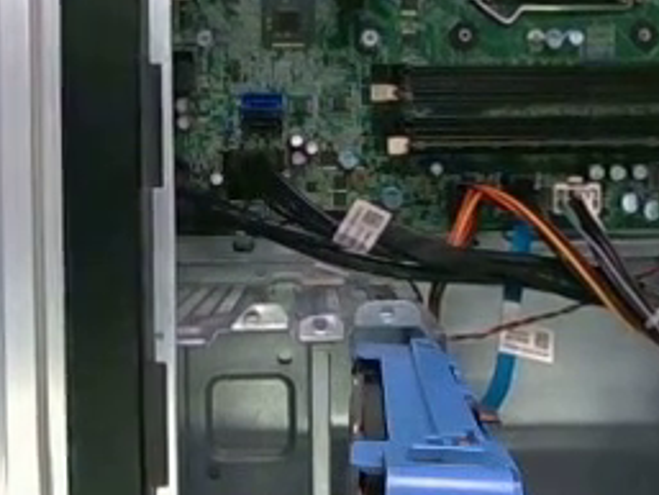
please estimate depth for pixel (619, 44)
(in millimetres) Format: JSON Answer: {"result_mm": 414}
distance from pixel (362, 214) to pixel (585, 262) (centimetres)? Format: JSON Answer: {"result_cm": 8.6}
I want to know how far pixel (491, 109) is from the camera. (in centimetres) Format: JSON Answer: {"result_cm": 40.7}
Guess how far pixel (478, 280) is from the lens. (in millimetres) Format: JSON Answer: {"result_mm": 368}
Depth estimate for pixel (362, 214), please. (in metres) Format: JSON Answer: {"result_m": 0.345}
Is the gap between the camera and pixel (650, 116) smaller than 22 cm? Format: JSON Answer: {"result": false}
